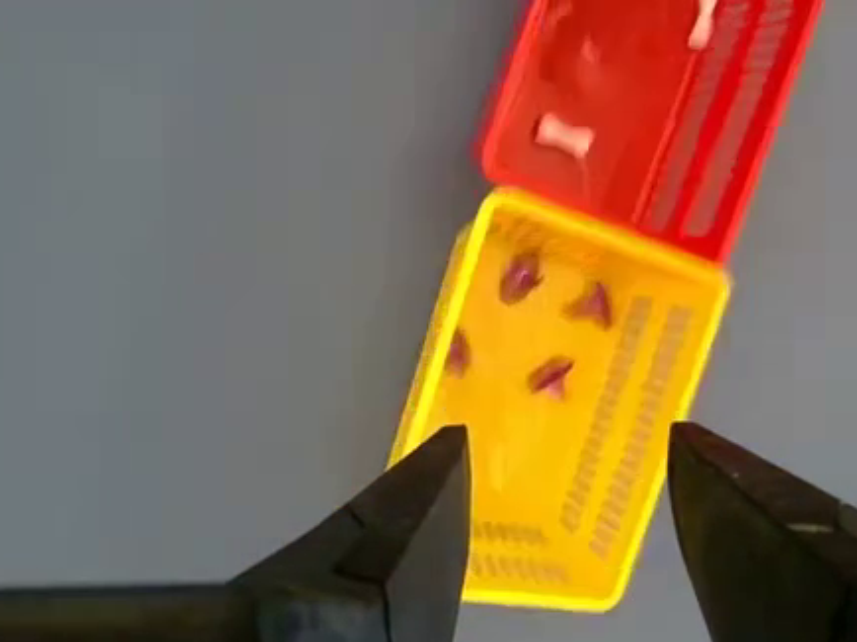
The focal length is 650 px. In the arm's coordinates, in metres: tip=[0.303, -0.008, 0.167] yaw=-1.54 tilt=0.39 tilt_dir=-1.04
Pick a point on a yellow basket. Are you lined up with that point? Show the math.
Yellow basket: at (557, 396)
Going straight down, the gripper lands at: (392, 326)
Error right in the image ~ 0.078 m
Error up in the image ~ -0.037 m
Image right, in the arm's axes = (cos(yaw), sin(yaw)) = (cos(-1.54), sin(-1.54)) = (0.031, -1.000)
Image up, in the arm's axes = (-sin(yaw), cos(yaw)) = (1.000, 0.031)
Move = error right * image right + error up * image up = 0.078 * (0.031, -1.000) + (-0.037) * (1.000, 0.031) = (-0.035, -0.079) m
New position = tip + move = (0.303, -0.008) + (-0.035, -0.079) = (0.268, -0.087) m
Length of the move = sqrt((-0.035)**2 + (-0.079)**2) = 0.086 m
Lined up (within 0.02 m)? 0.086 >= 0.02, so no
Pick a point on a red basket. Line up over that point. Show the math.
Red basket: at (646, 99)
Going straight down, the gripper lands at: (392, 326)
Error right in the image ~ 0.120 m
Error up in the image ~ 0.100 m
Image right, in the arm's axes = (cos(yaw), sin(yaw)) = (cos(-1.54), sin(-1.54)) = (0.031, -1.000)
Image up, in the arm's axes = (-sin(yaw), cos(yaw)) = (1.000, 0.031)
Move = error right * image right + error up * image up = 0.120 * (0.031, -1.000) + 0.100 * (1.000, 0.031) = (0.104, -0.117) m
New position = tip + move = (0.303, -0.008) + (0.104, -0.117) = (0.407, -0.125) m
Length of the move = sqrt(0.104**2 + (-0.117)**2) = 0.157 m
Lined up already (within 0.02 m)? 0.157 >= 0.02, so no
